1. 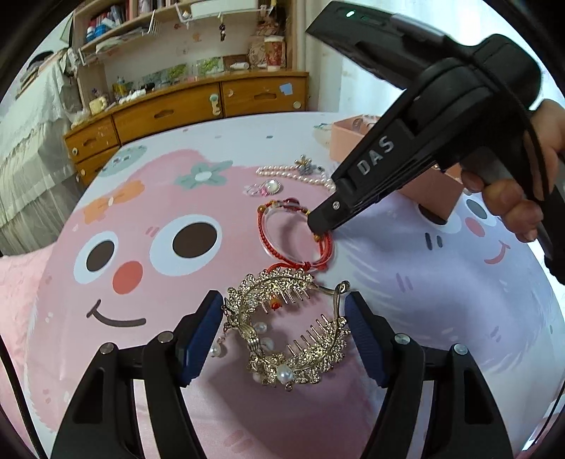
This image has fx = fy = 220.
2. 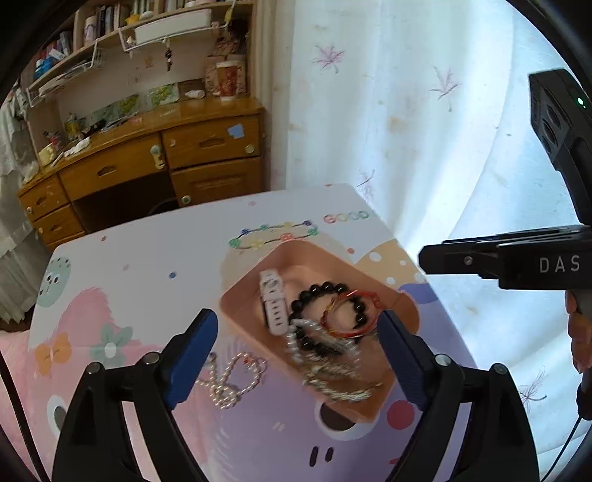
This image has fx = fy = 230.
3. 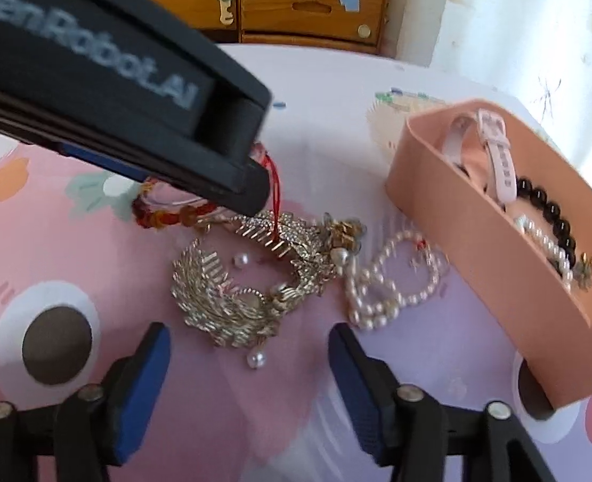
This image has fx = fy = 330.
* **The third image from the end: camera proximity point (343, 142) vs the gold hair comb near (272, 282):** the gold hair comb near (272, 282)
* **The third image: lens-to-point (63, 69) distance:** 0.026 m
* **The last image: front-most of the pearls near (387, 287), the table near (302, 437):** the table
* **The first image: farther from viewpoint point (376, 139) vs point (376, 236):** point (376, 236)
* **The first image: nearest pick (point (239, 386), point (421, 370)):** point (421, 370)
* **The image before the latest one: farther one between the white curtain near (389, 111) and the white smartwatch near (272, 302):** the white curtain
